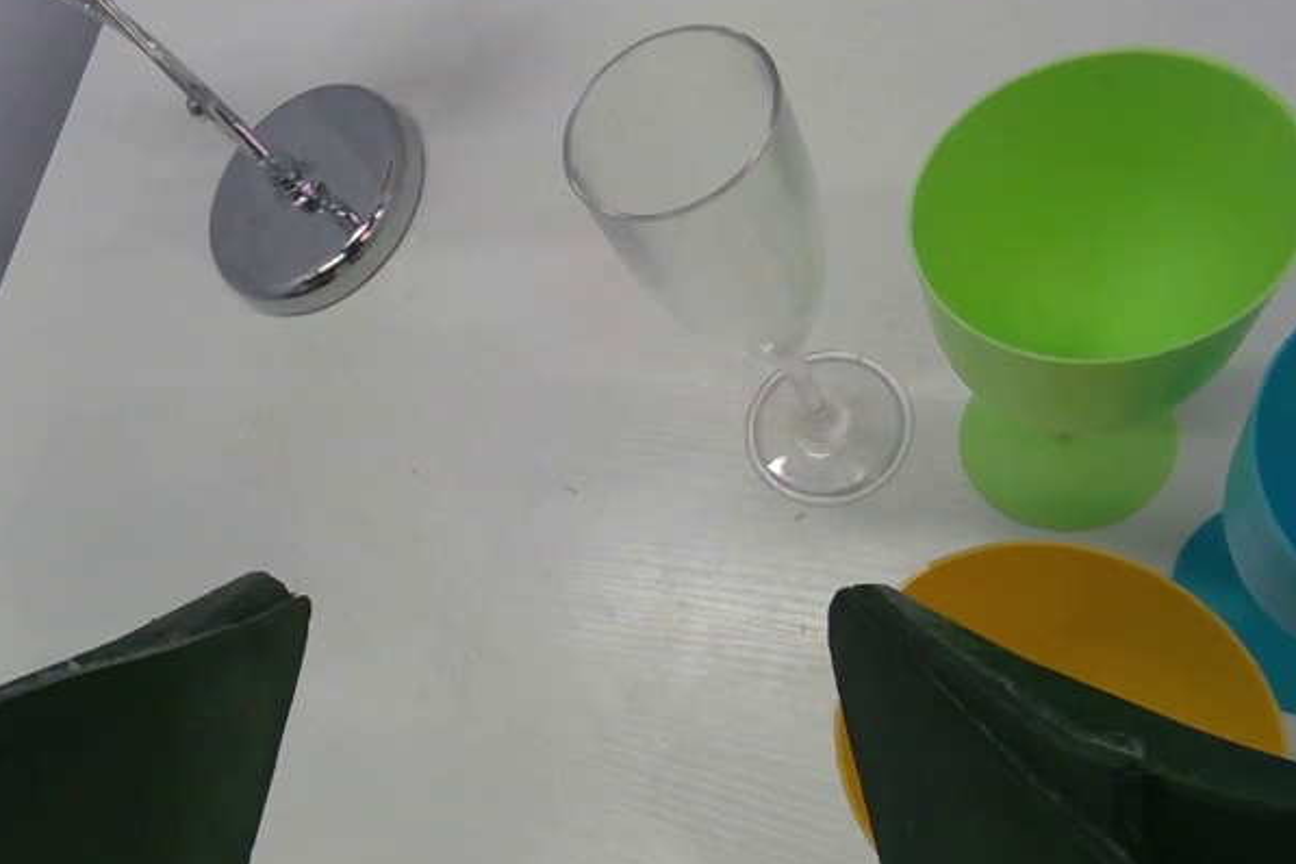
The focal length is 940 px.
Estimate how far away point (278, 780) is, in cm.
46.1
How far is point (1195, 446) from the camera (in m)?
0.339
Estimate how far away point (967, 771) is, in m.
0.100
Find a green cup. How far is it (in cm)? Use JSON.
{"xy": [1112, 198], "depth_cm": 24.9}
